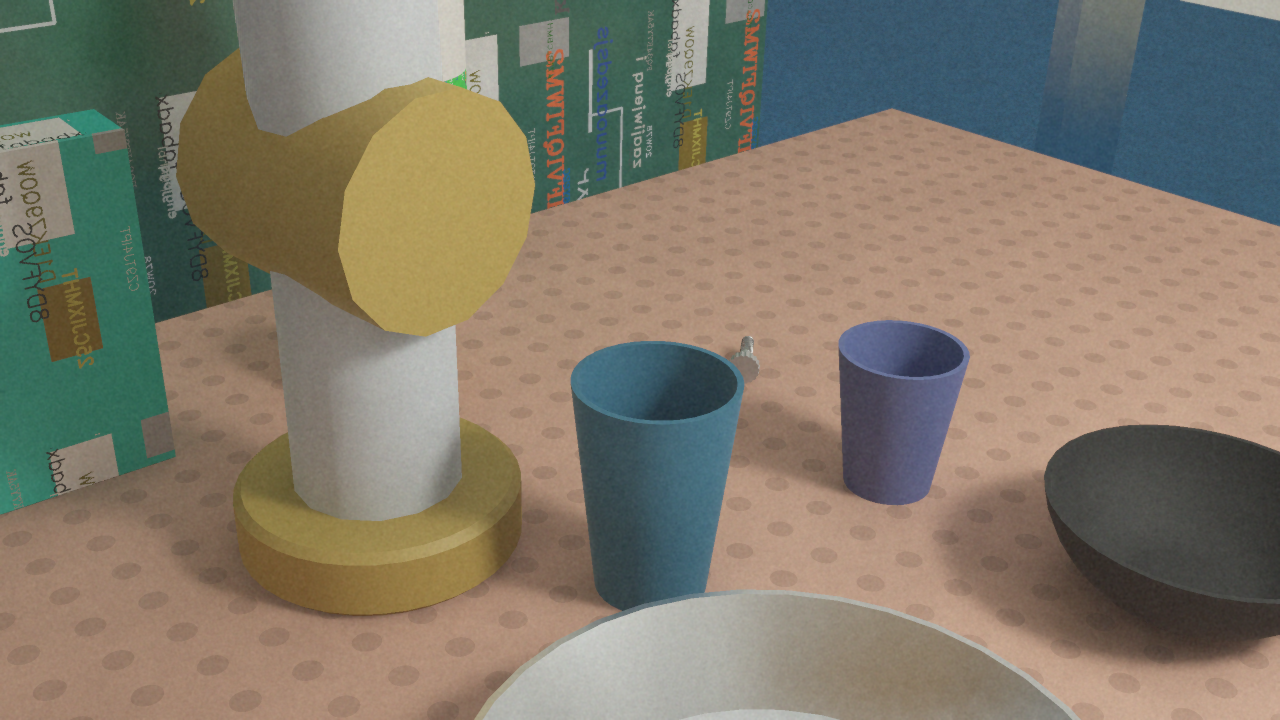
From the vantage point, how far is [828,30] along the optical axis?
441.3 centimetres

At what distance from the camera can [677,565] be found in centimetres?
60.7

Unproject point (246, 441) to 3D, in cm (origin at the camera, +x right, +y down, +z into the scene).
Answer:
(-21.7, 4.5, 74.7)

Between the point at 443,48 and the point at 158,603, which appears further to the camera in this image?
the point at 443,48

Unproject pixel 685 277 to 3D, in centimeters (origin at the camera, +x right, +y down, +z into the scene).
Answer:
(3.2, -5.8, 95.6)

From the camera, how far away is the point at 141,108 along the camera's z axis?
1.00m

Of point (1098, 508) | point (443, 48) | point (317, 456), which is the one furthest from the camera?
point (443, 48)

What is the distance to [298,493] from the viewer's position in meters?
0.64

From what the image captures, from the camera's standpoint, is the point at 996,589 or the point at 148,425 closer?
the point at 996,589

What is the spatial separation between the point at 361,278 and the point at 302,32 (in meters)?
0.10

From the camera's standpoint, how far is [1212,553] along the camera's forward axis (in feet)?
2.19

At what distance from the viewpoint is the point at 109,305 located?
2.211ft

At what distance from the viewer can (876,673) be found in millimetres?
556

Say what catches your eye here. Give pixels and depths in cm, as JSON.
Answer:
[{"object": "cup", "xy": [654, 464], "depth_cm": 57.3}]

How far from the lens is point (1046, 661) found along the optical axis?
23.64 inches

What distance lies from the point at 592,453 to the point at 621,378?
54 millimetres

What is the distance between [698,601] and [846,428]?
0.17 metres

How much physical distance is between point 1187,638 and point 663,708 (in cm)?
24.8
